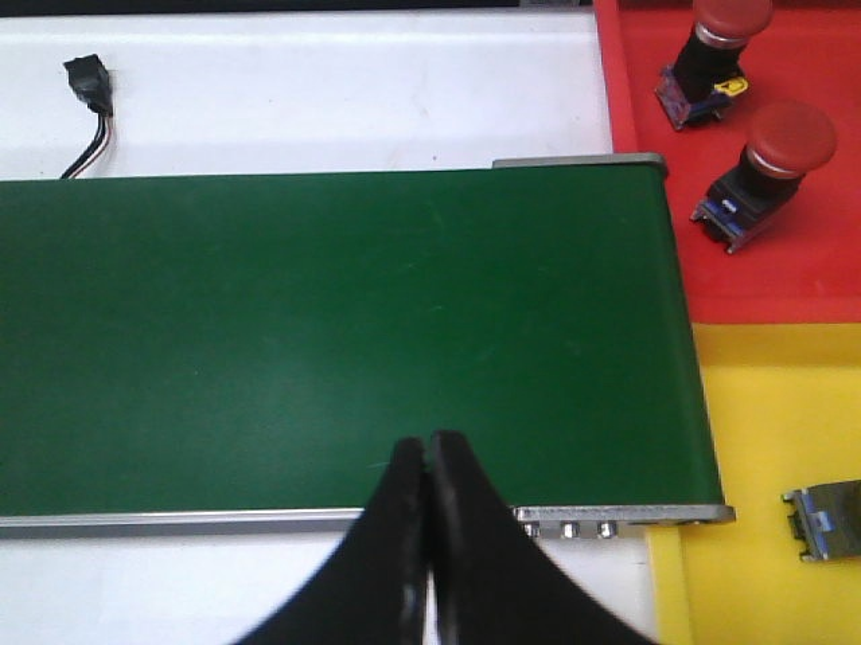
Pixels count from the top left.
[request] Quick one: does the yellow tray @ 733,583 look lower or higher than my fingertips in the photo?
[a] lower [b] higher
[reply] [a]
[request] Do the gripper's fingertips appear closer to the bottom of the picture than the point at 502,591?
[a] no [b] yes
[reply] [a]
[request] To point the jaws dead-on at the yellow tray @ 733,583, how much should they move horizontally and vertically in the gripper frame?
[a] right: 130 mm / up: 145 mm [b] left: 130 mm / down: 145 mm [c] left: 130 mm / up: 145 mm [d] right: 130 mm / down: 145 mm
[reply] [d]
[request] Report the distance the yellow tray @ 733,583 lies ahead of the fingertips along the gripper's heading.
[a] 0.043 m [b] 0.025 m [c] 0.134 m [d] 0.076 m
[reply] [c]
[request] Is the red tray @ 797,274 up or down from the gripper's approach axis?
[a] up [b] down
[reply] [b]
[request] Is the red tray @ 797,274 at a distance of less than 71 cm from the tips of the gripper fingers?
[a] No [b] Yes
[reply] [b]
